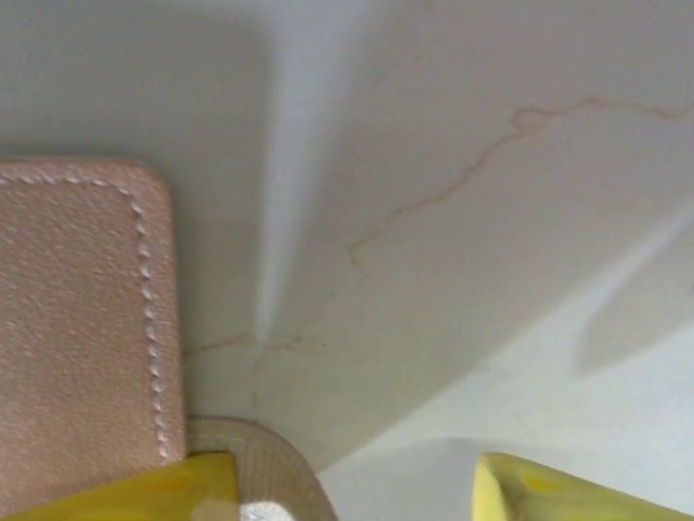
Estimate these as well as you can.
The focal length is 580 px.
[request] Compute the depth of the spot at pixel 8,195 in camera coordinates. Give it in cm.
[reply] 6.8 centimeters
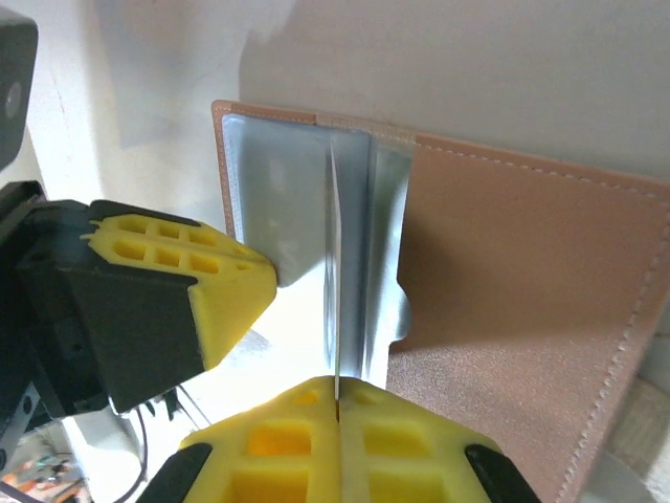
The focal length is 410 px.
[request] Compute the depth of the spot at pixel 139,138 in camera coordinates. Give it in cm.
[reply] 25.2 centimeters
